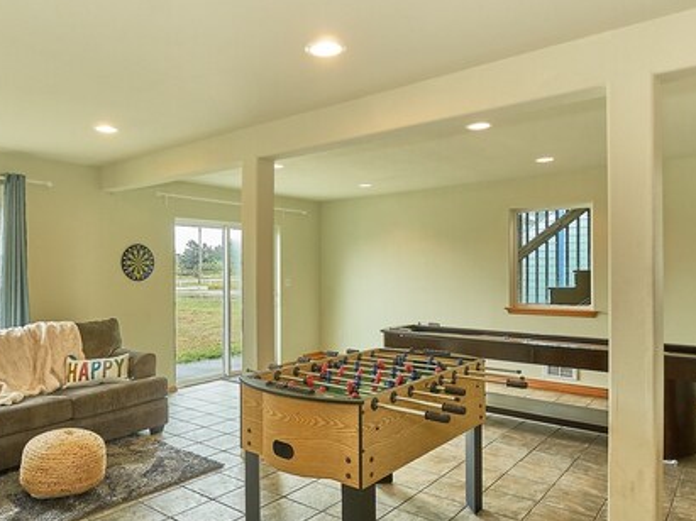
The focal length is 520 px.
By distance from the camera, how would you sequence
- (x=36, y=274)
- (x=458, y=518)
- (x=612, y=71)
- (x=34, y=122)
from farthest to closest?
(x=36, y=274)
(x=34, y=122)
(x=458, y=518)
(x=612, y=71)

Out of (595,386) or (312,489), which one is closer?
(312,489)

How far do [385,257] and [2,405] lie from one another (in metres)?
4.89

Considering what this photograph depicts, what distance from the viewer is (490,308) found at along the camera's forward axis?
20.7ft

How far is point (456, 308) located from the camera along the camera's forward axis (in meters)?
6.53

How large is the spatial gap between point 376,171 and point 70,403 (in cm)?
360

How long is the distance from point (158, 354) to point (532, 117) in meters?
4.31

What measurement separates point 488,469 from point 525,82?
248 cm

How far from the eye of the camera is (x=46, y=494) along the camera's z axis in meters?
2.83

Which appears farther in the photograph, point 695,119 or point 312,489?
point 695,119

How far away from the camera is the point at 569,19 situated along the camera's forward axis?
2.32m

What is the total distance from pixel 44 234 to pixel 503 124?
4.10m

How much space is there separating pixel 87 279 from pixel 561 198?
5022 mm

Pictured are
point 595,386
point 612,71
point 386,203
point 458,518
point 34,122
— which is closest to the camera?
point 612,71

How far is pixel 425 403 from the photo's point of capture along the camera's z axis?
2360 millimetres

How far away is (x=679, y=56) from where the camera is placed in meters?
2.30

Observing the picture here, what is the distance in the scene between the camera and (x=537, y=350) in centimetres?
405

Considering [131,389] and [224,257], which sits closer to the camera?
[131,389]

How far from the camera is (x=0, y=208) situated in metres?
4.27

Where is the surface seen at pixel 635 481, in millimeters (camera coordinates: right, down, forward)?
(1214, 942, 2323)

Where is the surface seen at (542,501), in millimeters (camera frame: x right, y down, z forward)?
(1123, 1409, 3131)

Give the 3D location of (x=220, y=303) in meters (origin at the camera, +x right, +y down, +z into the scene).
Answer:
(-1.59, 0.54, 6.34)

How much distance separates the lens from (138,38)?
2301 millimetres
